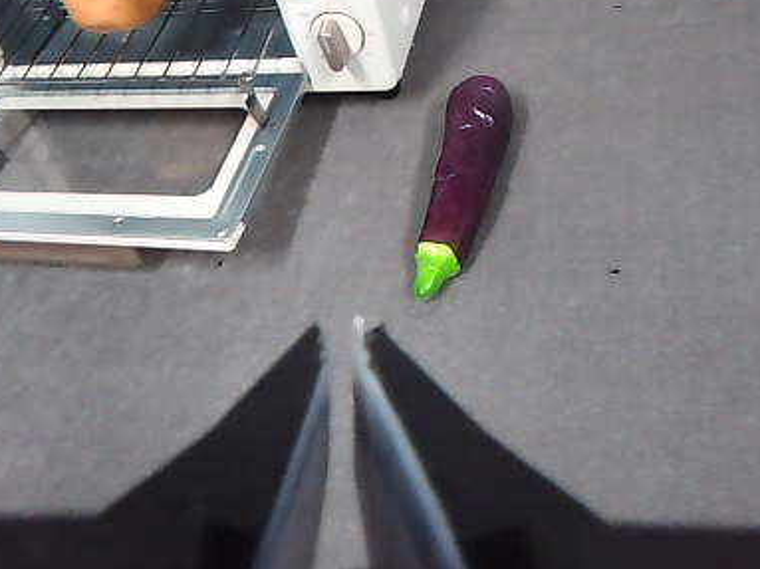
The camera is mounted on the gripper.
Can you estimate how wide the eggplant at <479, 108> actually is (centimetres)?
3.5

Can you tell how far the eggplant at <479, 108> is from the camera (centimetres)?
56.6

